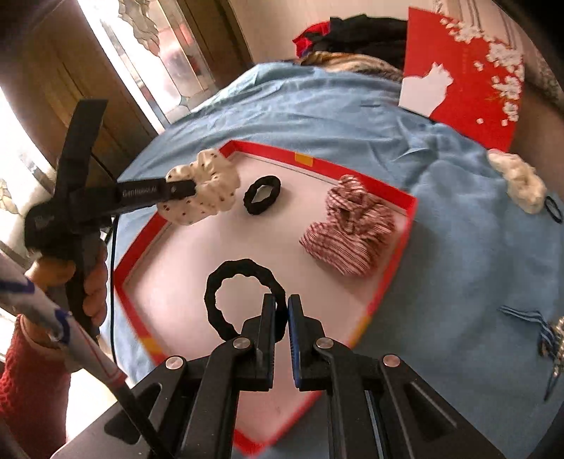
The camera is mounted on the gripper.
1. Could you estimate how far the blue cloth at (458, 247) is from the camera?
6.4 in from the camera.
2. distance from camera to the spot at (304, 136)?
11.6 in or so.
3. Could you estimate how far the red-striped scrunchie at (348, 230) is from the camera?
Somewhere near 6.8 in.
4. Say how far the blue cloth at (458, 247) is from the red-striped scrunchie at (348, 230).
It's about 4.9 in.
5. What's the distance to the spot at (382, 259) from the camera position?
That's 6.9 in.
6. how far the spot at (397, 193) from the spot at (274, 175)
approx 5.8 in
